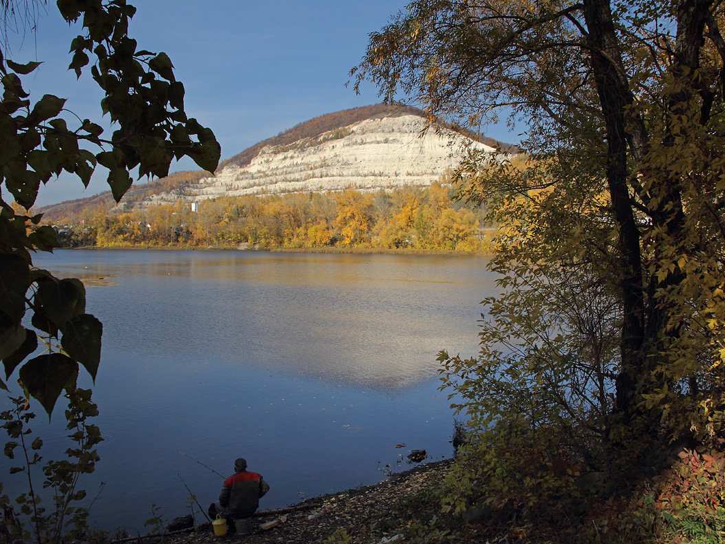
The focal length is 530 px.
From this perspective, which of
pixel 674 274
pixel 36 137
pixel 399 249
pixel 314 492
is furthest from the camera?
pixel 399 249

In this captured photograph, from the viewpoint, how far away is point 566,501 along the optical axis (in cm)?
429

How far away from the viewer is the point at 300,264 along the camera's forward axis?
5251 centimetres

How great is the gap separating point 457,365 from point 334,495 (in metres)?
3.48

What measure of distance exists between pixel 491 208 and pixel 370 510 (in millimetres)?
3864

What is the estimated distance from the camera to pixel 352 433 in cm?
1003

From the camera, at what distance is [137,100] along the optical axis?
4.24 feet

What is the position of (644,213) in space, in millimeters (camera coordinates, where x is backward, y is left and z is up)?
(-5676, -3017, 621)

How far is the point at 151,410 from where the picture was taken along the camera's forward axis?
10969mm

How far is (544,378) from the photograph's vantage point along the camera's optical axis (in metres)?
4.89

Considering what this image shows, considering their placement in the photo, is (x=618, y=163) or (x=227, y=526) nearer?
(x=618, y=163)

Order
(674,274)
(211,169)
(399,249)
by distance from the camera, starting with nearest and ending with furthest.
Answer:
(211,169) < (674,274) < (399,249)

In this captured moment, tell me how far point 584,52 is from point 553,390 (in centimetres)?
372

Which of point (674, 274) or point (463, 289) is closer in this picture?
point (674, 274)

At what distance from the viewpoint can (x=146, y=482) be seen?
7975 millimetres

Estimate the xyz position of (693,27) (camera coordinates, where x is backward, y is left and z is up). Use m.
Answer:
(-4.58, -2.86, 2.11)

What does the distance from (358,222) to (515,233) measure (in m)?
74.2

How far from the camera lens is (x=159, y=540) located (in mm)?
6084

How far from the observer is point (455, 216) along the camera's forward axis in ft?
216

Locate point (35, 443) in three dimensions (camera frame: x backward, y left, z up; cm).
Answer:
(-471, 292, -153)

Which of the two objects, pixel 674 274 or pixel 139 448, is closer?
pixel 674 274

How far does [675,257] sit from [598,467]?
2.48 metres

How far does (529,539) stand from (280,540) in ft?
9.88
